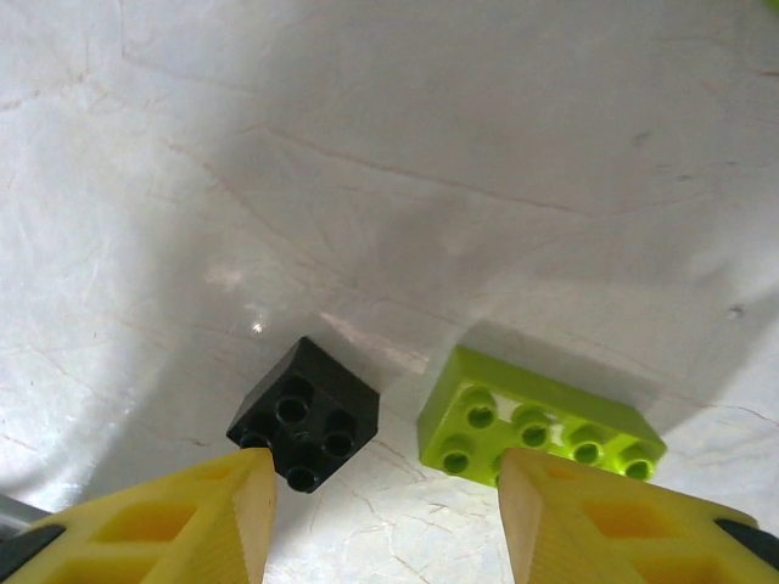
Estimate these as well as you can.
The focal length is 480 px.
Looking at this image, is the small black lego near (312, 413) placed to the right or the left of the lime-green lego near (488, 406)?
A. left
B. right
A.
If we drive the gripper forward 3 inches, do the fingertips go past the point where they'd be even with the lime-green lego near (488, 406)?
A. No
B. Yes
B.
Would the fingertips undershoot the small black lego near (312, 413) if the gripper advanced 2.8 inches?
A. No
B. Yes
A.
